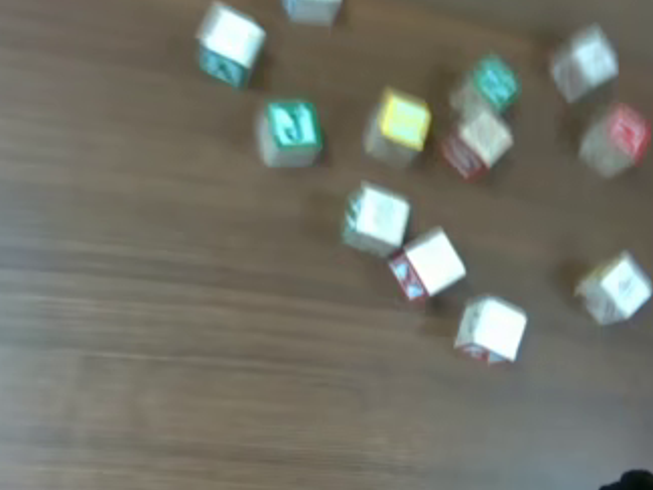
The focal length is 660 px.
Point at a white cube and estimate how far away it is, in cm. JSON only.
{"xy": [490, 331], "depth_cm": 40.9}
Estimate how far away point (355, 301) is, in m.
0.425
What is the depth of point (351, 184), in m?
0.445
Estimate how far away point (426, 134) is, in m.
0.468
